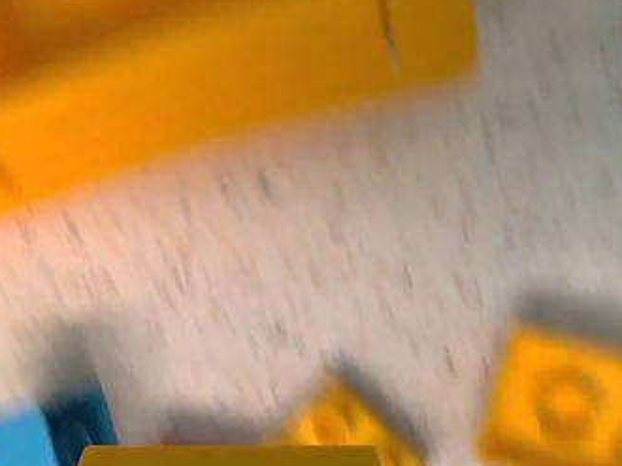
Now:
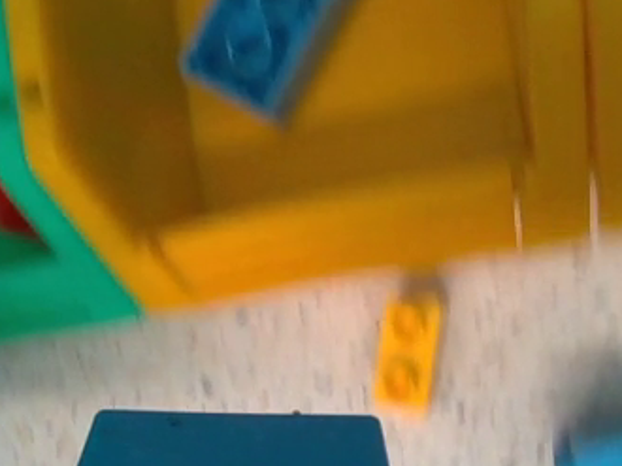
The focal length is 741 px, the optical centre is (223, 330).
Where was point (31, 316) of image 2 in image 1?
out of view
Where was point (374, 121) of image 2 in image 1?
out of view
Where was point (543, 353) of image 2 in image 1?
[8, 325]
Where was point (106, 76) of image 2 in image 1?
out of view
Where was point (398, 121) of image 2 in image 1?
out of view
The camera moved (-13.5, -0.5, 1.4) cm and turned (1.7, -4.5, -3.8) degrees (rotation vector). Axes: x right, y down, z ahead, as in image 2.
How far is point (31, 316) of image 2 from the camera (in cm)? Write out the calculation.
In image 1: out of view, so can't triangulate
Depth by eye ≈ 22.9 cm
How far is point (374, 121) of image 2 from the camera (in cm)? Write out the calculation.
In image 1: out of view, so can't triangulate
Depth by eye ≈ 21.8 cm
